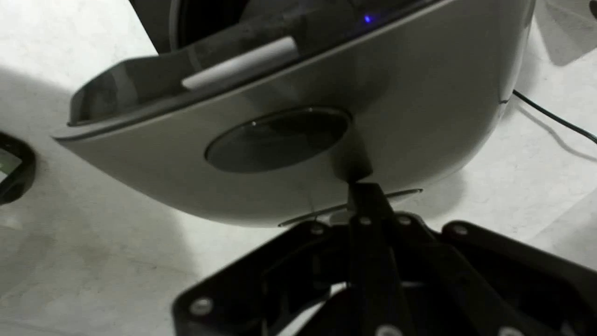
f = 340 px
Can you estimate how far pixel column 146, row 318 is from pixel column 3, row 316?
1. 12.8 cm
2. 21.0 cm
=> 2.
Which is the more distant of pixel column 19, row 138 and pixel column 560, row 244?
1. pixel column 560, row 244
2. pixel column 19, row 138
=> 1.
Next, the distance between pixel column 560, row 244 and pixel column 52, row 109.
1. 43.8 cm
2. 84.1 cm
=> 2.
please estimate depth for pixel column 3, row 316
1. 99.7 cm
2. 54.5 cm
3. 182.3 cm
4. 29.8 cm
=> 2.
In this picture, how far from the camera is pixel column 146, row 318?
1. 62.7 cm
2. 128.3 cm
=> 1.
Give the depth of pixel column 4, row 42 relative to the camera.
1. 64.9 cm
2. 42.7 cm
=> 2.
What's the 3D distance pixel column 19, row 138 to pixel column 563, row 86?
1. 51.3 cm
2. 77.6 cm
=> 2.
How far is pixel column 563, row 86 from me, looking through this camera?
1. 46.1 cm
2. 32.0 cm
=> 1.
